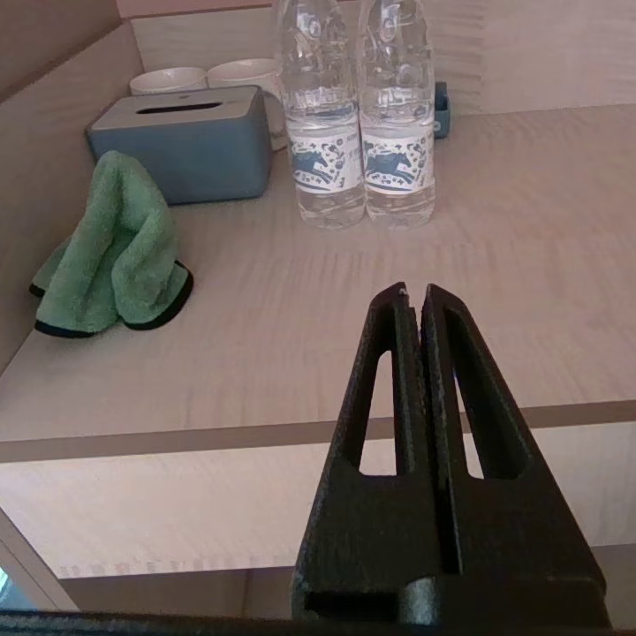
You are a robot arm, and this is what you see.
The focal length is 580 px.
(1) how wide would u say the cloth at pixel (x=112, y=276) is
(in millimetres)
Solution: I'd say 94 millimetres.
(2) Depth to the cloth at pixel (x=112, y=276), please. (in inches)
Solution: Roughly 17.1 inches.
